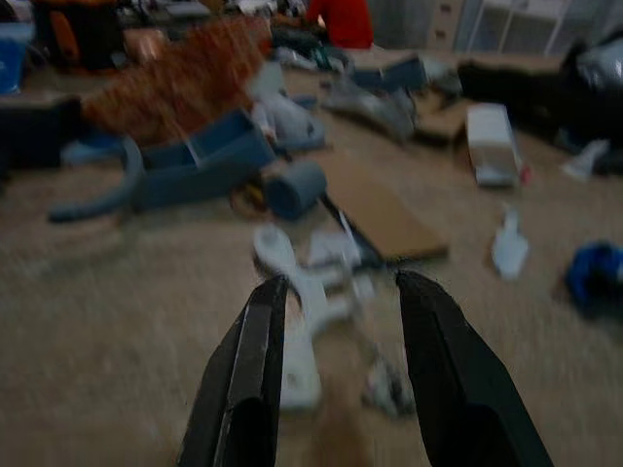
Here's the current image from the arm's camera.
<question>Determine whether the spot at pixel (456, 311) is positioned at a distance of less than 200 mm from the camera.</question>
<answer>Yes</answer>
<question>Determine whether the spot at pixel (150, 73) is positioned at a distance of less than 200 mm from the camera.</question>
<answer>No</answer>
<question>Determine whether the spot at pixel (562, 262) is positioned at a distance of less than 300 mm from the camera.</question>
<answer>Yes</answer>
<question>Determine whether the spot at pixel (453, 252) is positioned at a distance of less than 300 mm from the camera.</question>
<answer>Yes</answer>
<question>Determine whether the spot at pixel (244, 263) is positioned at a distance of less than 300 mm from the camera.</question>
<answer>Yes</answer>
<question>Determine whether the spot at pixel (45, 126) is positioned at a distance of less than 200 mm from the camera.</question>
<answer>No</answer>
